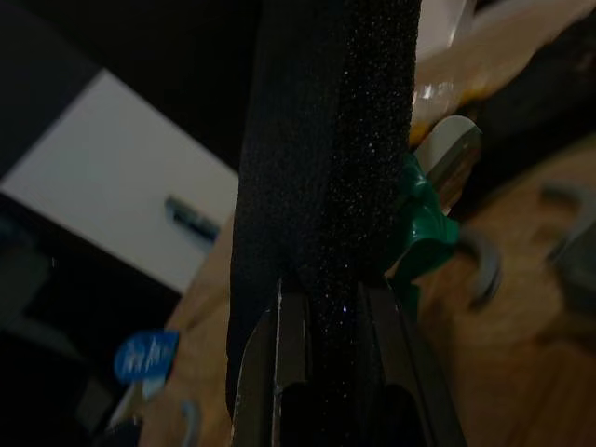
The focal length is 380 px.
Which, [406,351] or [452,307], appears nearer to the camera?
[406,351]

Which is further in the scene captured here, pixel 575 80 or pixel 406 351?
pixel 575 80

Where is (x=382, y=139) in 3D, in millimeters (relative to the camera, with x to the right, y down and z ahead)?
(21, -19, 93)

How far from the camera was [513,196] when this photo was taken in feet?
0.702

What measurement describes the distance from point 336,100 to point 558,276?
14.3 centimetres

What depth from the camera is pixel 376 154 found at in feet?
0.301

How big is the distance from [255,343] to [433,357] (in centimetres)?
3.5

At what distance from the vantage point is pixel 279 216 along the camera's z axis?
0.111 m

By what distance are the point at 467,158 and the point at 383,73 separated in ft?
0.448

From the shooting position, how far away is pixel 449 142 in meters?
0.197

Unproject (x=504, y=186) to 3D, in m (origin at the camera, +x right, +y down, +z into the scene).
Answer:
(0.123, -0.019, 0.224)

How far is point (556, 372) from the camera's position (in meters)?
0.147

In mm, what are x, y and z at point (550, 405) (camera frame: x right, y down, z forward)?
(96, 71, 142)

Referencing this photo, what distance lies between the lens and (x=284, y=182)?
10.8 centimetres

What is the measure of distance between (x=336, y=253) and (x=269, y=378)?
31 millimetres

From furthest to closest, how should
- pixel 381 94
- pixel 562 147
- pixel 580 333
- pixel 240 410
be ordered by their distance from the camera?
pixel 562 147 > pixel 580 333 > pixel 381 94 > pixel 240 410

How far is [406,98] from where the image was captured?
0.316 ft

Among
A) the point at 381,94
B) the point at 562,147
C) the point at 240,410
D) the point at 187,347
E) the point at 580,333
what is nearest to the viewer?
the point at 240,410

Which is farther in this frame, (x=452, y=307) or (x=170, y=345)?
(x=170, y=345)

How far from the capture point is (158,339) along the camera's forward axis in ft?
1.690

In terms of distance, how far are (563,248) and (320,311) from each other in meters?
0.147

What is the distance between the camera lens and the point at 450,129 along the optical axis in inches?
7.83

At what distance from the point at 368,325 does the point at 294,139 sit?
0.175 feet
